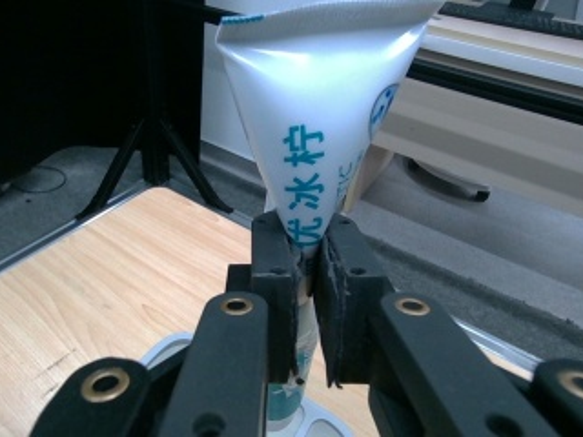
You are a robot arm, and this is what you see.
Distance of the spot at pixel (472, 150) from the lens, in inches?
Around 50.5 in.
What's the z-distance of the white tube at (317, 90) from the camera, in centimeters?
Estimated at 7.3 cm.
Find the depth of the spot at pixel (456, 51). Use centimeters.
That's 105.2 cm.
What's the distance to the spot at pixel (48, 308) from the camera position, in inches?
16.0 in, roughly.
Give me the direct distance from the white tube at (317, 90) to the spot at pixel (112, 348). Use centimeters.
roughly 39.2 cm
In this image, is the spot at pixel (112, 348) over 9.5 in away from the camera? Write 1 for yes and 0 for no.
1
